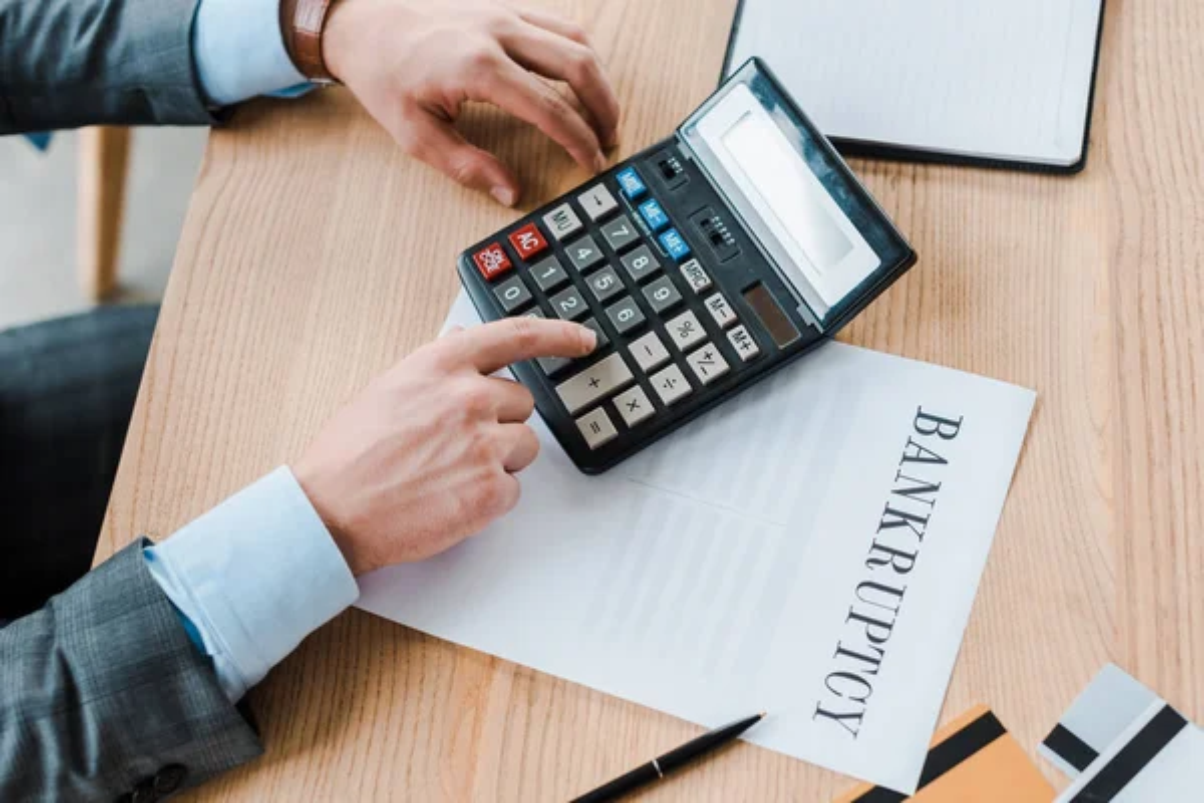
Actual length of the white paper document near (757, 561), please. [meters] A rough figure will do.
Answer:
0.27
